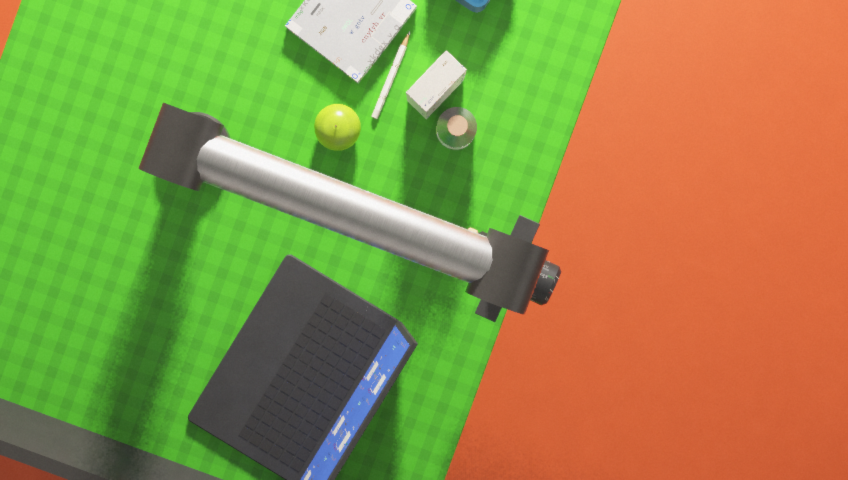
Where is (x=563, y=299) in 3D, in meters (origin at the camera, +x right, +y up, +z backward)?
(0.299, -0.128, -3.032)

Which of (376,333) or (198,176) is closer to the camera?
(198,176)

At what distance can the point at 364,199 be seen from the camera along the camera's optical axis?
5.797 feet

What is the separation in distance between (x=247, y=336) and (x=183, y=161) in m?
0.55

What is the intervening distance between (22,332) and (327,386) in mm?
492

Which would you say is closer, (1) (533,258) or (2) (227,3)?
(1) (533,258)

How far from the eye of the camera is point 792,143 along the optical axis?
119.04 inches

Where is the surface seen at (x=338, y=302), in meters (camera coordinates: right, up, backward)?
(-0.135, -0.098, -2.227)

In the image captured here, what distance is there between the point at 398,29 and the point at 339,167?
9.26 inches

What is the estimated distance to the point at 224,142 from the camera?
1.76 m

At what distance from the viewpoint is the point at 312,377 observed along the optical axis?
223.0 cm

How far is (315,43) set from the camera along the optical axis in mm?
2206

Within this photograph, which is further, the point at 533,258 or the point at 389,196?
the point at 389,196

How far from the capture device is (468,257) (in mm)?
1773

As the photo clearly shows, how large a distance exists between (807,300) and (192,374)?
4.688 ft

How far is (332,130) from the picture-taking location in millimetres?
2168

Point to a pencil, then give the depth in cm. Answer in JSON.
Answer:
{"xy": [390, 78], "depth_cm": 222.2}

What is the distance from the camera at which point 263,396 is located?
7.317ft

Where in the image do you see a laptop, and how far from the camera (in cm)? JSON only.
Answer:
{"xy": [303, 375], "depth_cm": 223.0}
